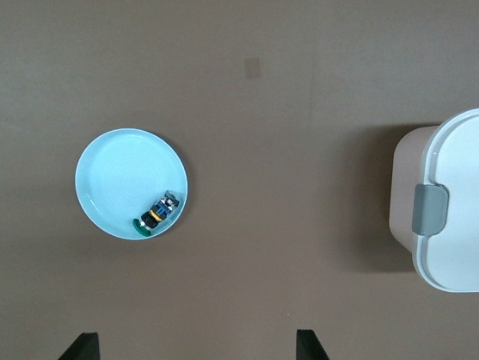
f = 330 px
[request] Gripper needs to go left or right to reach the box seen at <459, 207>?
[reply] Right.
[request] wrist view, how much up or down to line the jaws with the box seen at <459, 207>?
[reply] Up: 0.044 m.
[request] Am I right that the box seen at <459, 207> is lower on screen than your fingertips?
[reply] No.
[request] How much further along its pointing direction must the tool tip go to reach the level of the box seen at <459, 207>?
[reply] 0.248 m.
